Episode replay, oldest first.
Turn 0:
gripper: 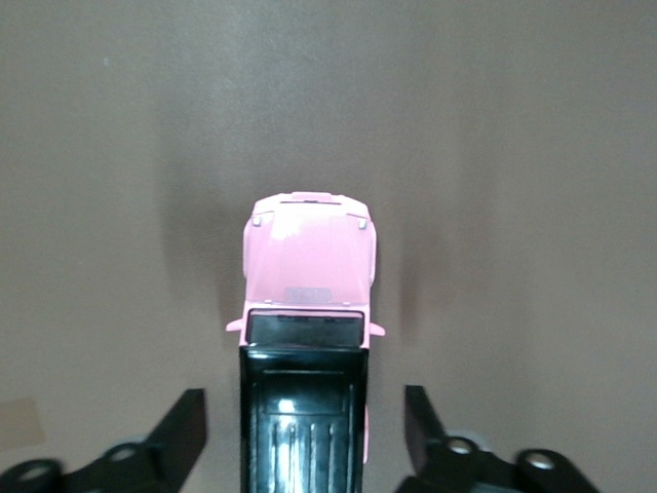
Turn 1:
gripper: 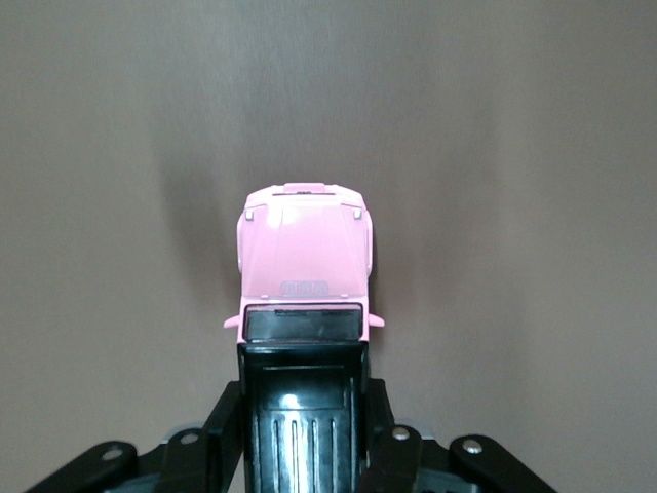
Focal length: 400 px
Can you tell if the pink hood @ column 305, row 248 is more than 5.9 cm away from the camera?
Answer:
Yes.
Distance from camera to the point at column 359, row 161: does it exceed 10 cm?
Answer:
Yes.
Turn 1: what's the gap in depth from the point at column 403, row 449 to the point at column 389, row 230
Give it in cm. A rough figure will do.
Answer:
~6 cm.
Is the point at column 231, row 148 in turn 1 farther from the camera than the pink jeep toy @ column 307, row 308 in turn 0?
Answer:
Yes.
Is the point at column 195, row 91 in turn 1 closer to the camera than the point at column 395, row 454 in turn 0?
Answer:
Yes.
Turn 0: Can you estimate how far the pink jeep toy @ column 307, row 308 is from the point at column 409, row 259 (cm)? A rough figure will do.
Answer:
~6 cm.
